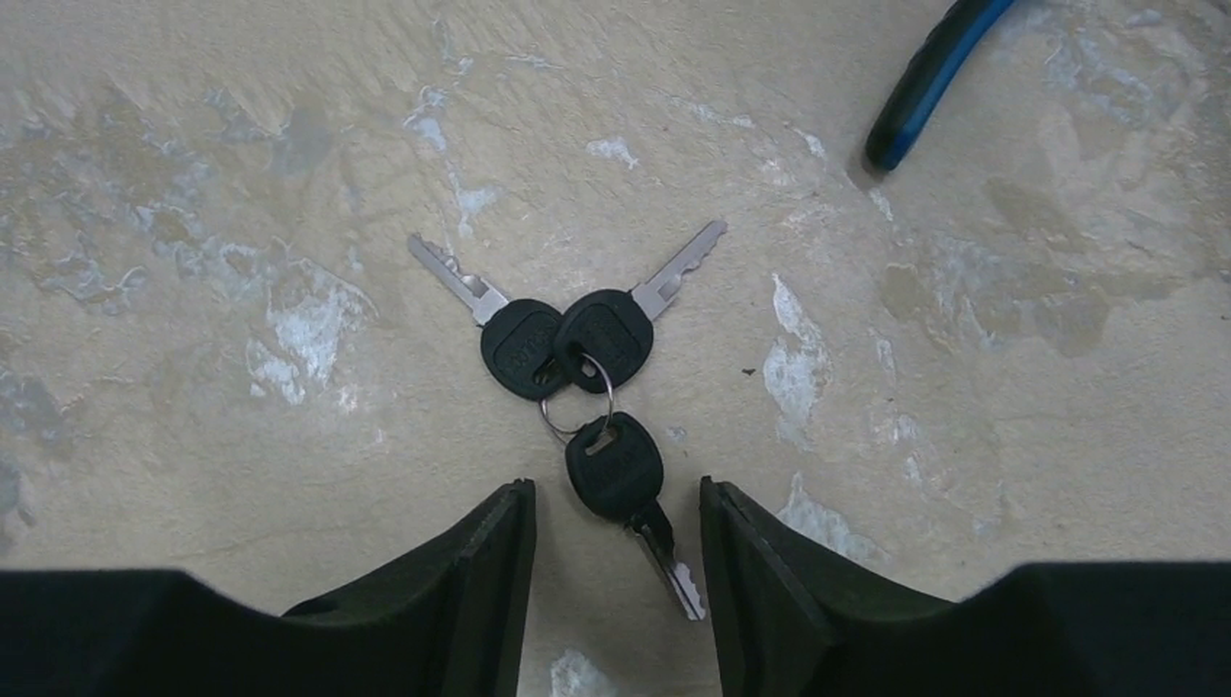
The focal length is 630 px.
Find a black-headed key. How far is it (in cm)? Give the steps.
Position in the image: (613, 458)
Opposite edges: (592, 422), (691, 619)
Apparent size = √((691 - 592)² + (619 - 422)²) = 220 px
Real size ≈ 5.4 cm
Distance = focal length · real size / apparent size = 630 · 5.4 / 220 = 15.5 cm
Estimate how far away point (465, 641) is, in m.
0.08
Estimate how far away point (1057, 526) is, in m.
0.15
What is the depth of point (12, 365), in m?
0.16
